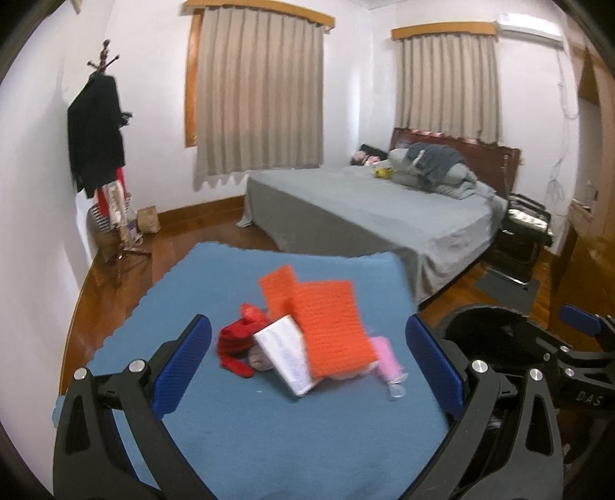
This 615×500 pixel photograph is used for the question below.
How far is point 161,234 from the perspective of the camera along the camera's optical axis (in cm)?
203.4

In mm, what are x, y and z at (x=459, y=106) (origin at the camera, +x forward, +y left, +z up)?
(1943, -1733, 1692)

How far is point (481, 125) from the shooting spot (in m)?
1.839

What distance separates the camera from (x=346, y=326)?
1.046 feet

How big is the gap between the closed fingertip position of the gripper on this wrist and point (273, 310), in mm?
234

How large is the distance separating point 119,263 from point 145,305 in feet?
4.495

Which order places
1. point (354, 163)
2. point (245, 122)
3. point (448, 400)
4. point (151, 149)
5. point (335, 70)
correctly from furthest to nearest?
1. point (354, 163)
2. point (335, 70)
3. point (245, 122)
4. point (151, 149)
5. point (448, 400)

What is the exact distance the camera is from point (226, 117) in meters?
2.050

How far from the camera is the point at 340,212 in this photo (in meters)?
1.186

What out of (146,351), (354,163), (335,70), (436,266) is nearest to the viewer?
(146,351)

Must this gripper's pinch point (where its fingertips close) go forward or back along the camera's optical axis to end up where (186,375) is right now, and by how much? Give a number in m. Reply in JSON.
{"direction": "back", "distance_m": 0.048}

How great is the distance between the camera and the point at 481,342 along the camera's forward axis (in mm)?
408

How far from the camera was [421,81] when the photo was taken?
87.02 inches

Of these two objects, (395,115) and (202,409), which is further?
(395,115)

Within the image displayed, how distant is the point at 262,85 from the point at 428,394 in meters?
2.810

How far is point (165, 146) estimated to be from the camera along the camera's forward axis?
73.73 inches

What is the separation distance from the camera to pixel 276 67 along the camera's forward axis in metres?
2.049

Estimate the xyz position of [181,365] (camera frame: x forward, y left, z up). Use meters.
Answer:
(0.080, 0.054, -0.048)

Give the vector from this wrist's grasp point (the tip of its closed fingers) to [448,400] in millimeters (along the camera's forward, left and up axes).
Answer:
(-67, -52, -20)

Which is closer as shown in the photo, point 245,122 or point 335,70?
point 245,122

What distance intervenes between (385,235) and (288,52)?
2.553 metres

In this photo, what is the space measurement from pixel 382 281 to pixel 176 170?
7.726 ft

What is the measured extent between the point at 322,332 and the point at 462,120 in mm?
2914

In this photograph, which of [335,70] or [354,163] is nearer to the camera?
[335,70]

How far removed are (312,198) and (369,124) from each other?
260.7cm

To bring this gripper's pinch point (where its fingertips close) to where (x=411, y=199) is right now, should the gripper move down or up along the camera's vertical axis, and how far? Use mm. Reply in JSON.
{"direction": "up", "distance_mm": 384}

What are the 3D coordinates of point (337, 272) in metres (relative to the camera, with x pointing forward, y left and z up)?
(0.562, -0.065, -0.048)
